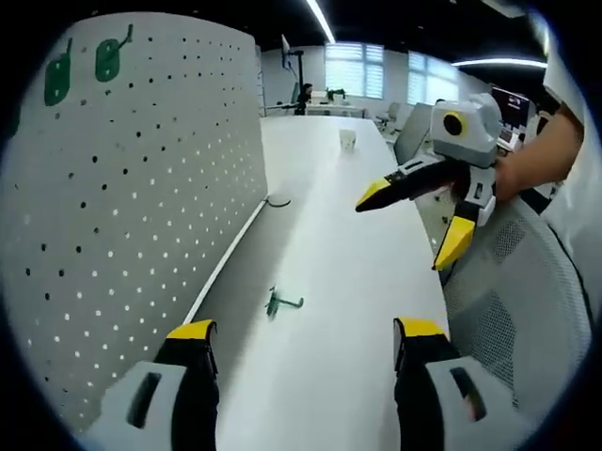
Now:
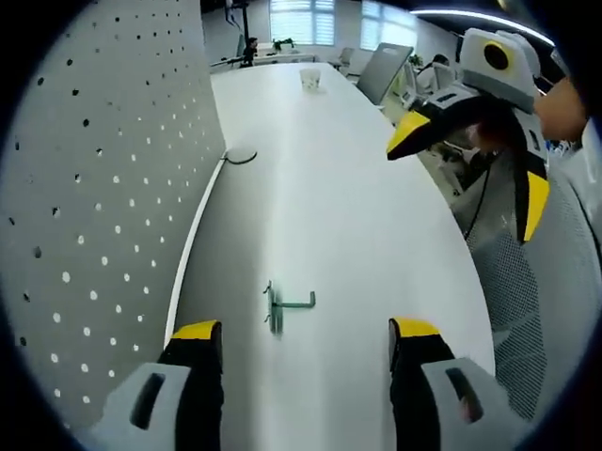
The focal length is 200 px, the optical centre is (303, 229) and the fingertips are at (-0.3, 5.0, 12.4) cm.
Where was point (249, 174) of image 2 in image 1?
[282, 216]
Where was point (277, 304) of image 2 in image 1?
[276, 299]
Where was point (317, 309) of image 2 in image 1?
[304, 309]
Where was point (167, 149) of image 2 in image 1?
[215, 182]
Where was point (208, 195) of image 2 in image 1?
[246, 229]
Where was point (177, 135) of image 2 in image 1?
[224, 172]
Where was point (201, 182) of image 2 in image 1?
[242, 217]
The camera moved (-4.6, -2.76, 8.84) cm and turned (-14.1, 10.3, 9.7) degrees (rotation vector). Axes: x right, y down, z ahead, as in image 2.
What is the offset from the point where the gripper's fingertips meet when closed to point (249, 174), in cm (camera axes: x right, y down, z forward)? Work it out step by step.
Match in image 1: (282, 216)
Lens distortion: too large to triangulate
Estimated depth ≈ 28.2 cm
Right of the camera ≈ -8.0 cm
Down from the camera ≈ -8.2 cm
Offset = (right, down, depth) − fingertips = (-8.0, -8.2, 28.2) − (-0.3, 5.0, 12.4) = (-7.7, -13.2, 15.8) cm
Would closing now pinch that exact spot? no
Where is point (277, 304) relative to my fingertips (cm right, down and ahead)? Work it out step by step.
Match in image 1: (276, 299)
Lens distortion: small
With the camera's turn undone = (276, 299) rotated by (14.1, -10.3, -9.7) degrees = (249, 255)
Shift in y = 255 − 304 = -49 px
Pixels from centre = 255 − 229 = 26 px
Depth = (focal length × move down − pixels from centre × move ahead) ÷ shift = (200 × (-2.76) − 26 × 8.84) ÷ (-49) = (-552 − 229.84) ÷ (-49) = -781.84 ÷ (-49) = 16.0 cm
Right of the camera ≈ -2.2 cm
Down from the camera ≈ 6.4 cm
Offset = (right, down, depth) − fingertips = (-2.2, 6.4, 16.0) − (-0.3, 5.0, 12.4) = (-1.9, 1.4, 3.6) cm
Would closing now pinch that exact spot? no
